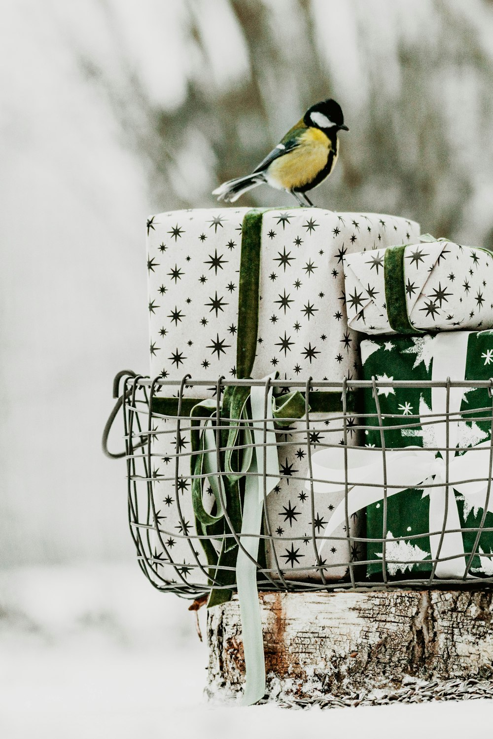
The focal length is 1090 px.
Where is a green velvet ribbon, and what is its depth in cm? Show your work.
Pixel: (397, 292)
Opposite edges: (391, 246), (402, 333)
Span in pixels = √((402 − 391)² + (333 − 246)²) = 88 px
Actual span ≈ 7.1 cm
Depth = focal length × actual span ÷ span in pixels = 1090 × 7.1 ÷ 88 = 87.9 cm
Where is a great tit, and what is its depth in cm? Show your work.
Pixel: (297, 157)
Opposite edges: (226, 201), (342, 120)
Span in pixels = √((342 − 226)² + (201 − 120)²) = 141 px
Actual span ≈ 13.7 cm
Depth = focal length × actual span ÷ span in pixels = 1090 × 13.7 ÷ 141 = 105.9 cm
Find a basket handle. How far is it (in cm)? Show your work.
Pixel: (116, 413)
Opposite edges: (109, 458), (123, 369)
Span in pixels = √((123 − 109)² + (458 − 369)²) = 90 px
Actual span ≈ 7.7 cm
Depth = focal length × actual span ÷ span in pixels = 1090 × 7.7 ÷ 90 = 93.3 cm
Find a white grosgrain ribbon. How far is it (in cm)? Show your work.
Pixel: (251, 530)
Opposite edges: (251, 704), (254, 388)
Span in pixels = √((254 − 251)² + (704 − 388)²) = 316 px
Actual span ≈ 25.7 cm
Depth = focal length × actual span ÷ span in pixels = 1090 × 25.7 ÷ 316 = 88.6 cm
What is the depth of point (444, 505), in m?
0.872
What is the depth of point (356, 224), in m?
0.948
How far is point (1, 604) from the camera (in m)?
1.378
